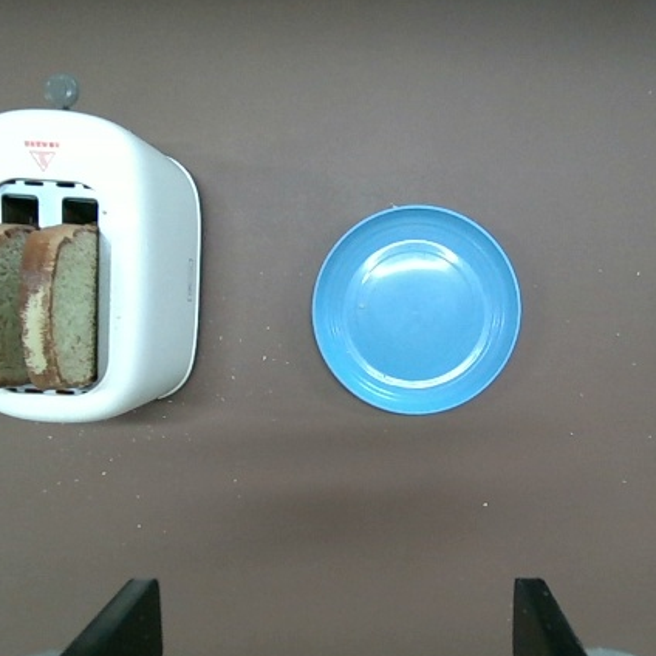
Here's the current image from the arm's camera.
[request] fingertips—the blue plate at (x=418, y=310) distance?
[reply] 44.2 centimeters
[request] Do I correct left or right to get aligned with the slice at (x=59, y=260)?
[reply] left
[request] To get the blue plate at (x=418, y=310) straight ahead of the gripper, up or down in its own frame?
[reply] up
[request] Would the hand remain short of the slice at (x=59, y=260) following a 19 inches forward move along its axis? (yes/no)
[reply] no
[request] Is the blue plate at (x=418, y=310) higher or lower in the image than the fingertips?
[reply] higher
